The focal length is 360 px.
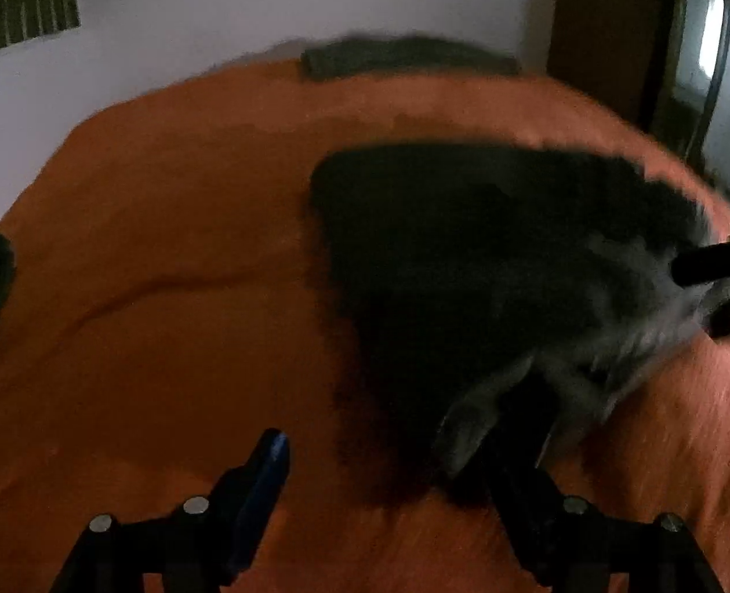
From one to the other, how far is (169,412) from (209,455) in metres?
0.04

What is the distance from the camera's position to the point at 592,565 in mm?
46

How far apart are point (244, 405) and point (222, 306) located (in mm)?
79

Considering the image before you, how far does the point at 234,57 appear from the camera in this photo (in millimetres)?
978

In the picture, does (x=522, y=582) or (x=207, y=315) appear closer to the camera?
(x=522, y=582)

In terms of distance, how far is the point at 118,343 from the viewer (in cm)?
22.1

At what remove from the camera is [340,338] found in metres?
0.22

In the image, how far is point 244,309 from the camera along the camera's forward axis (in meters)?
0.23

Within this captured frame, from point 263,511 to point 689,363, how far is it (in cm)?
31.2

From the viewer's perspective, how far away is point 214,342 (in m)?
0.22

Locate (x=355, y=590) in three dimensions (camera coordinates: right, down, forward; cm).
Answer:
(-0.7, 13.6, 12.6)

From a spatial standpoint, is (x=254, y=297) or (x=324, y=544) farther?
(x=254, y=297)

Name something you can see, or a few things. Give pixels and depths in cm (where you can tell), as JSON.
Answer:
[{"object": "folded garment", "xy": [406, 57]}, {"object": "dark trousers", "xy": [481, 272]}, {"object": "orange bed", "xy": [156, 295], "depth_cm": 24.9}]

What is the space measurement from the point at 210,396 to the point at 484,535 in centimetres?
17.0

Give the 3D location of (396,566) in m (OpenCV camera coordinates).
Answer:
(0.013, 0.126, 0.134)

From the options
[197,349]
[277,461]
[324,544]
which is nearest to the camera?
[277,461]

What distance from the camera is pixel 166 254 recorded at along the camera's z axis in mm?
282

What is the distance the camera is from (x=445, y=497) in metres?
0.15
